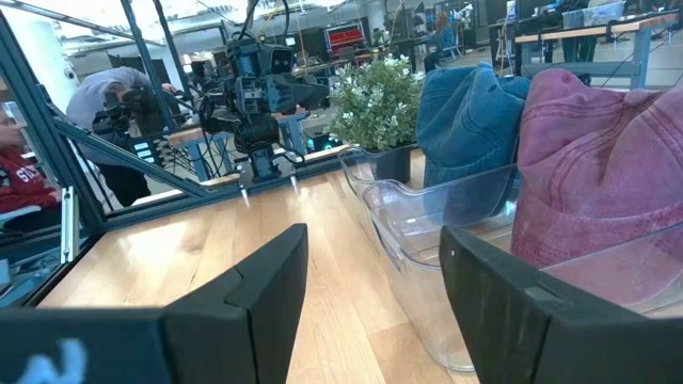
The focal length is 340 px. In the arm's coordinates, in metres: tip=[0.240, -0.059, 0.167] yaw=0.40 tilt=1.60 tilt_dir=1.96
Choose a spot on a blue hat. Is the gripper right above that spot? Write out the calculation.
Blue hat: pixel (469, 117)
Where the gripper would land: below the image
Error right in the image ≈ 0.127 m
Error up in the image ≈ 0.275 m
Image right, in the arm's axes = (cos(yaw), sin(yaw)) = (cos(0.40), sin(0.40)) = (0.921, 0.389)
Image up, in the arm's axes = (-sin(yaw), cos(yaw)) = (-0.389, 0.921)
Move = error right × image right + error up × image up = 0.127 × (0.921, 0.389) + 0.275 × (-0.389, 0.921) = (0.010, 0.303) m
Target = tip + move = (0.240, -0.059) + (0.010, 0.303) = (0.250, 0.244) m
Length of the move = √(0.010² + 0.303²) = 0.303 m
Lined up (within 0.02 m)? 0.303 ≥ 0.02, so no
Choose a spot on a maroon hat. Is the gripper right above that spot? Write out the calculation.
Maroon hat: pixel (608, 170)
Where the gripper would land: below the image
Error right in the image ≈ 0.196 m
Error up in the image ≈ 0.164 m
Image right, in the arm's axes = (cos(yaw), sin(yaw)) = (cos(0.40), sin(0.40)) = (0.921, 0.389)
Image up, in the arm's axes = (-sin(yaw), cos(yaw)) = (-0.389, 0.921)
Move = error right × image right + error up × image up = 0.196 × (0.921, 0.389) + 0.164 × (-0.389, 0.921) = (0.117, 0.227) m
Target = tip + move = (0.240, -0.059) + (0.117, 0.227) = (0.357, 0.168) m
Length of the move = √(0.117² + 0.227²) = 0.255 m
Lined up (within 0.02 m)? 0.255 ≥ 0.02, so no
